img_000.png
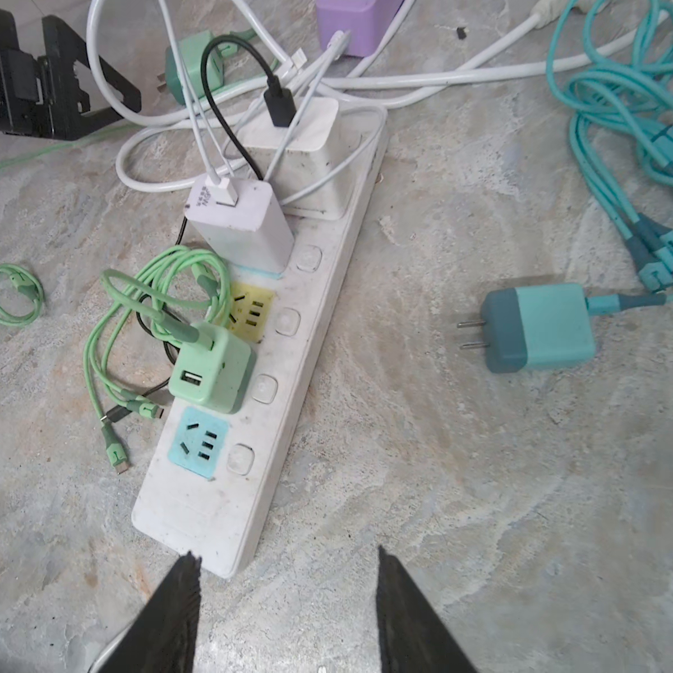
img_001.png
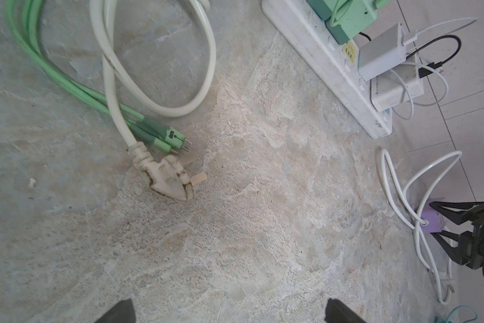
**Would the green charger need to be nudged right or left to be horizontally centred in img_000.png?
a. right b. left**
a. right

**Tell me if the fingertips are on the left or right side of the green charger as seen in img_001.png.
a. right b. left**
b. left

